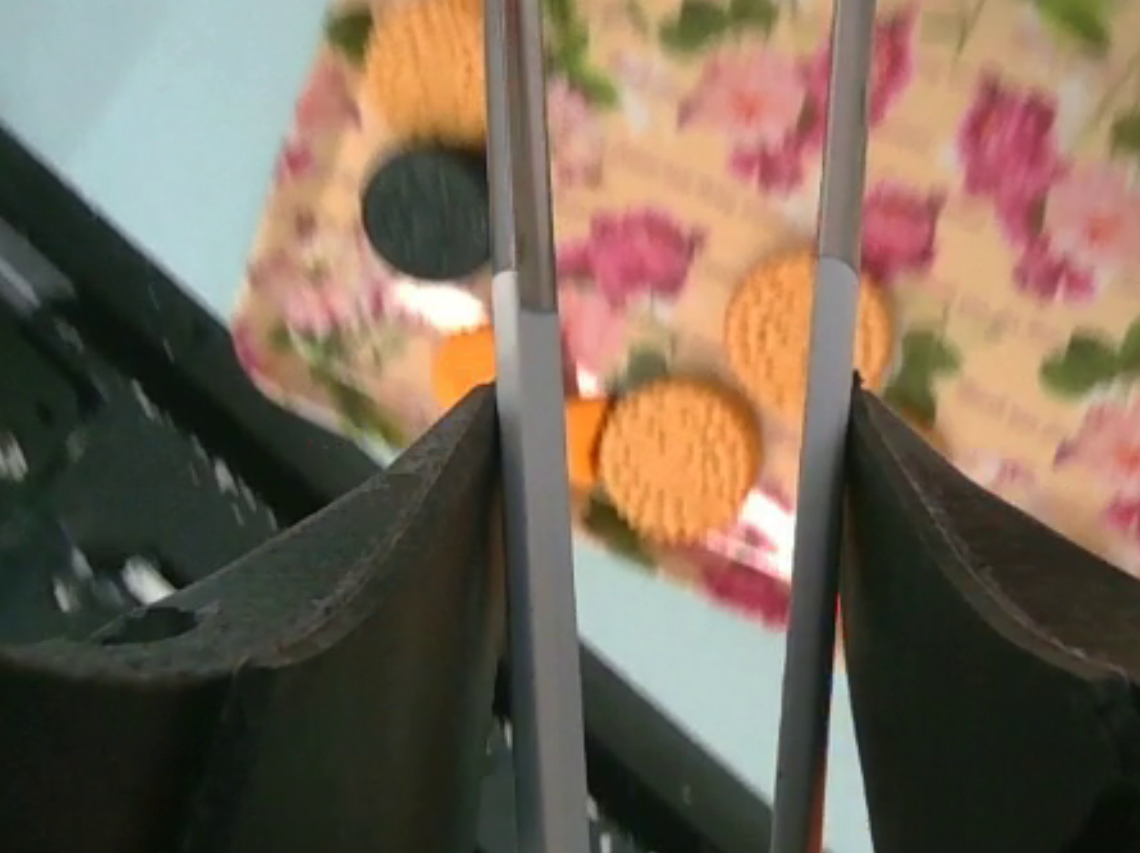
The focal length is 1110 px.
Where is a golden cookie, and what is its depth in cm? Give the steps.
Position in the image: (680, 436)
Opposite edges: (681, 377), (681, 541)
Span in the image = 541 - 377 = 164 px
True span: about 5.0 cm
Depth = focal length * true span / span in the image = 1110 * 5.0 / 164 = 33.8 cm
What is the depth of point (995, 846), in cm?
7.4
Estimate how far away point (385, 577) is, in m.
0.085
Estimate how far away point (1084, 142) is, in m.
0.311
